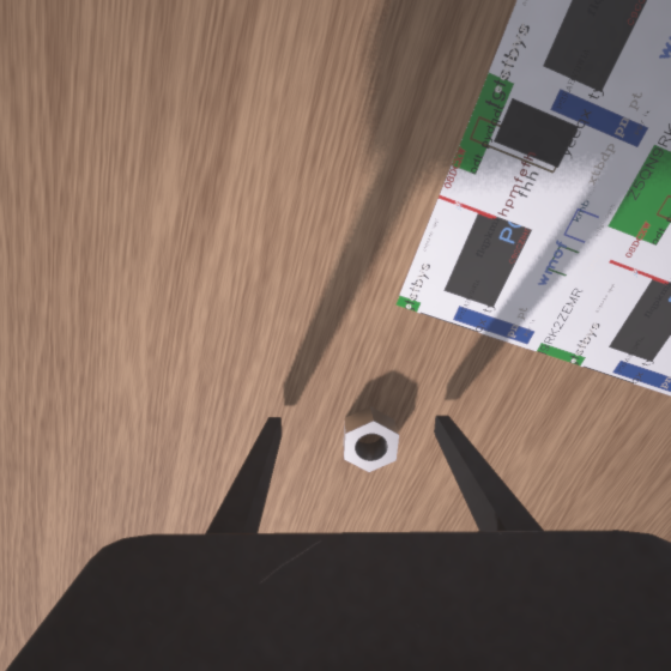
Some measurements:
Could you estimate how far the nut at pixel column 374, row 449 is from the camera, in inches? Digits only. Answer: 6.3
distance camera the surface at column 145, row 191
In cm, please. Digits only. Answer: 12.5
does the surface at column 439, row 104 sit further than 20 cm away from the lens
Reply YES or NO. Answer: NO
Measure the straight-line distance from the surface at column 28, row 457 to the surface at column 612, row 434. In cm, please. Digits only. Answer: 31.4
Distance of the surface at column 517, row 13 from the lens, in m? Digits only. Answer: 0.108
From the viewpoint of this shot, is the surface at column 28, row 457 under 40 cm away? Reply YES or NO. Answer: YES
